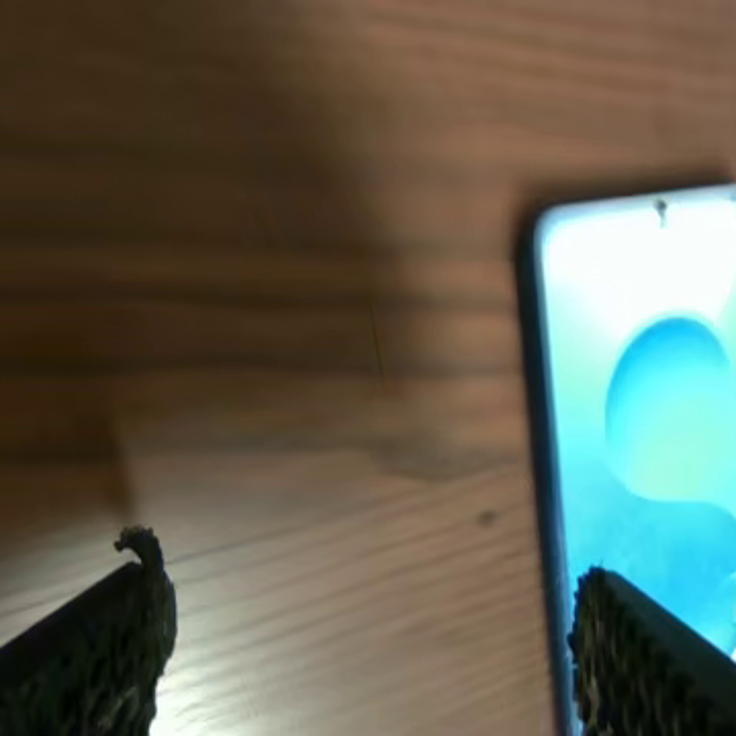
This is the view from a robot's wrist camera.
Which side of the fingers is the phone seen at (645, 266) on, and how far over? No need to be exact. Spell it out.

six centimetres right

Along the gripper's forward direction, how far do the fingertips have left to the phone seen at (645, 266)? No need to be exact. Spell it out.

seven centimetres

